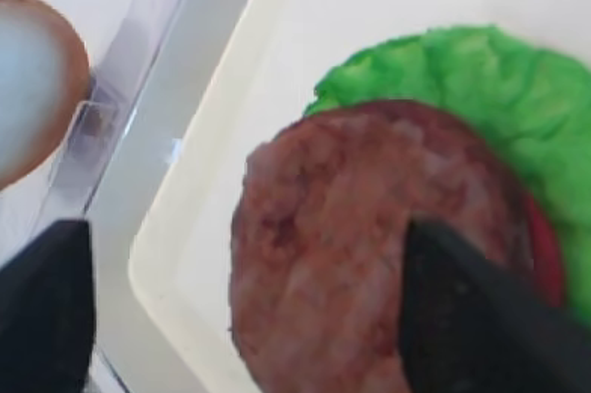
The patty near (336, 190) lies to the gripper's right.
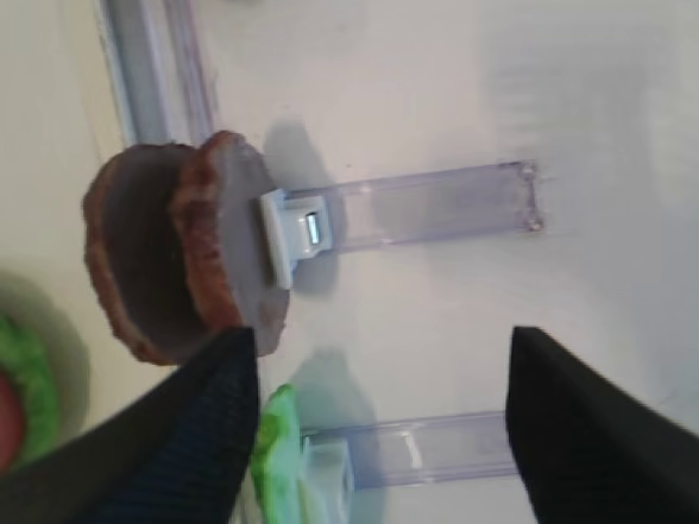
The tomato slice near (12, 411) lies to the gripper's left.
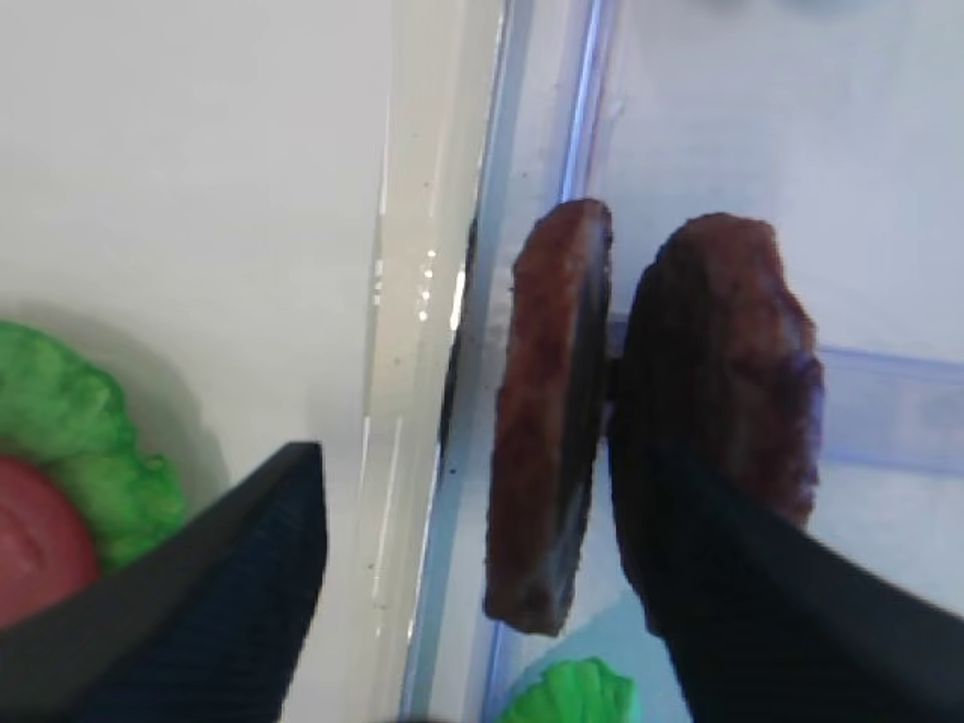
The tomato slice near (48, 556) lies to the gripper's left.
